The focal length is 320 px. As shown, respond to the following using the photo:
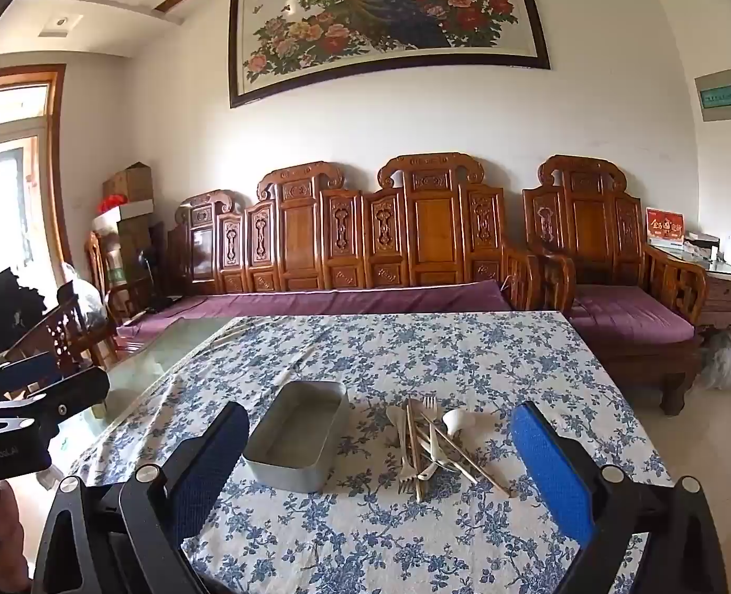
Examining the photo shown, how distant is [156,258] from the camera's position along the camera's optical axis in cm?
185.7

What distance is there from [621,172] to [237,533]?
1.977m

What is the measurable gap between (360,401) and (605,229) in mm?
1487

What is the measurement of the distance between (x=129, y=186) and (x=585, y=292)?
275.4cm

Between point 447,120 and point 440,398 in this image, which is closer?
point 440,398

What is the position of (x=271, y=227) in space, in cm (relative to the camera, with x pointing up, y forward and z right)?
(39.1, 172.2, -52.3)

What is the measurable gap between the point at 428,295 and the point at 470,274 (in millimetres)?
274

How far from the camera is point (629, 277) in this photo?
123.5 centimetres

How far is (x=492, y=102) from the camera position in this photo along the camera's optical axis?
1312 mm

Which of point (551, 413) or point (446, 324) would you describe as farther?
point (446, 324)

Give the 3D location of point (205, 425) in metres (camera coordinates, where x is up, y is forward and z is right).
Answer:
(-0.243, 0.534, -0.313)

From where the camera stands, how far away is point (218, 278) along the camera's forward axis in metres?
1.846

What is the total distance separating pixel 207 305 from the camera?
1.642 meters

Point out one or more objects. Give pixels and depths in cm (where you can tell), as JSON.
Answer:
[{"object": "carved wooden bench", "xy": [383, 235], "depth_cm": 157.1}, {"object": "table", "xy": [488, 340], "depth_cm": 73.5}, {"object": "white spoon", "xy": [459, 421], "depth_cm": 45.9}, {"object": "framed floral painting", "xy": [383, 20]}]

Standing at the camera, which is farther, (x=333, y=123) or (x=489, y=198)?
(x=333, y=123)

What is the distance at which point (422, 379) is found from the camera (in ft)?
2.045

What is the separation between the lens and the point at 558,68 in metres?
1.138

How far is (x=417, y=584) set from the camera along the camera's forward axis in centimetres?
23.7
